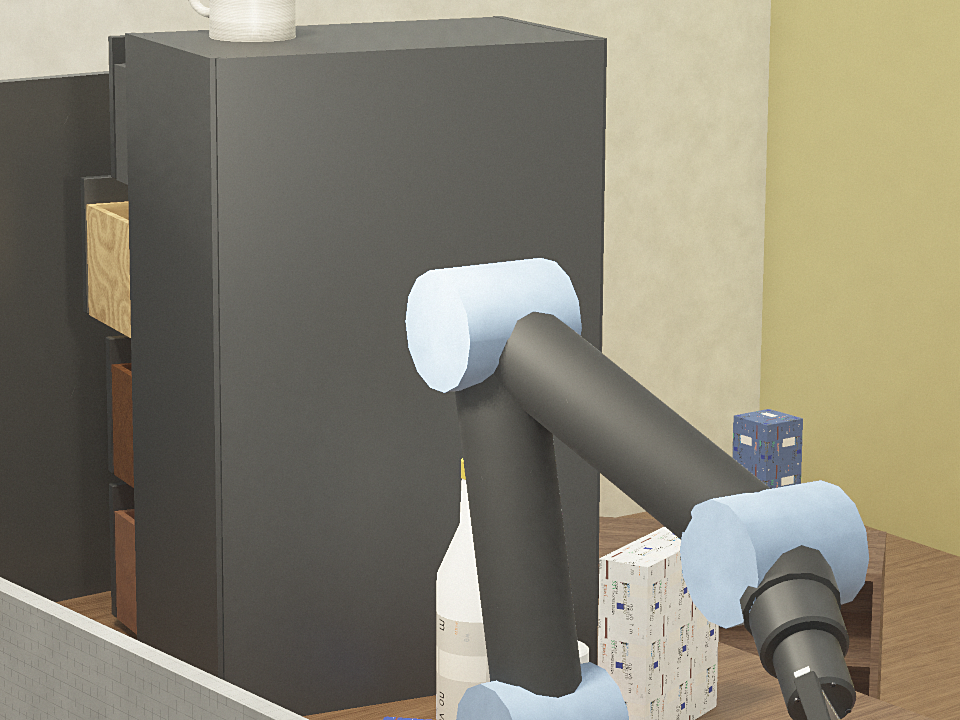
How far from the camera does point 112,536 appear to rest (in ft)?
10.671

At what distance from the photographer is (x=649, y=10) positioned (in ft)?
22.594

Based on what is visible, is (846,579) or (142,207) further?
(142,207)

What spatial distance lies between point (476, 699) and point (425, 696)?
0.458m

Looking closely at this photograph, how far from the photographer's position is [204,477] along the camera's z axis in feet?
9.603

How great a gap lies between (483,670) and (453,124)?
548 millimetres

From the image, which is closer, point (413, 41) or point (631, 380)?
point (631, 380)

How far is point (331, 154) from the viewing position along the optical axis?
288.2 cm

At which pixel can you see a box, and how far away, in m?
(655, 632), 2.887 m

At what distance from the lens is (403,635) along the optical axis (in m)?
3.027

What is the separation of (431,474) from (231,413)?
0.773ft

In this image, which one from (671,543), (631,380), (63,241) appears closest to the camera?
(631,380)

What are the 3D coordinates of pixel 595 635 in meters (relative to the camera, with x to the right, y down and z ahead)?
(0.124, 0.295, 3.137)

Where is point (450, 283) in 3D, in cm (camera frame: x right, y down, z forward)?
(-2.6, -6.7, 255.9)

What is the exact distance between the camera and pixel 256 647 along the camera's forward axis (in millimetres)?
2953

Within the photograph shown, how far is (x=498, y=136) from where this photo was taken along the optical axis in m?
2.961

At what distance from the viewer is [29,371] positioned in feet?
10.966

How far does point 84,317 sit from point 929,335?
3.732m
